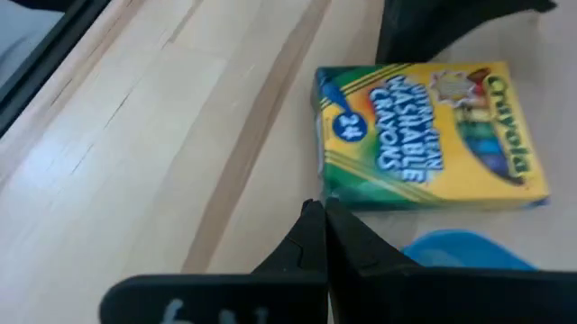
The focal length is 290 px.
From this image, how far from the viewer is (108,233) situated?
0.145 m

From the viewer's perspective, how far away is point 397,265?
6.0cm

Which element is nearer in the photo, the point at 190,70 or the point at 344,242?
the point at 344,242

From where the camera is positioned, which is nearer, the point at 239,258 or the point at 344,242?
the point at 344,242

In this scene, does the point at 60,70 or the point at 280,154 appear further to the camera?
the point at 60,70

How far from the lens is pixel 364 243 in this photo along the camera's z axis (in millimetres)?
71

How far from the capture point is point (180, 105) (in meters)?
0.171

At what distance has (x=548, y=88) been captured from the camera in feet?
0.562

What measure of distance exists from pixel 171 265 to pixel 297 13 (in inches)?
6.81

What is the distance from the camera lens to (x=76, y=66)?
7.17 inches

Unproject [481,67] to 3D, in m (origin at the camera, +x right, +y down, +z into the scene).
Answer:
(0.091, -0.046, 0.139)

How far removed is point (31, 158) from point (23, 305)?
0.249 feet

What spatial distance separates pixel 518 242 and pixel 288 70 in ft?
0.497

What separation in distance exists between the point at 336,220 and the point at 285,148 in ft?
0.262

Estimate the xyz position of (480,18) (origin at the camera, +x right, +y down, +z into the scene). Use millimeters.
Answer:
(92, -71, 140)

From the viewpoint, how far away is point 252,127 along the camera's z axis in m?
0.165

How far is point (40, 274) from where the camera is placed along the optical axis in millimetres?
139
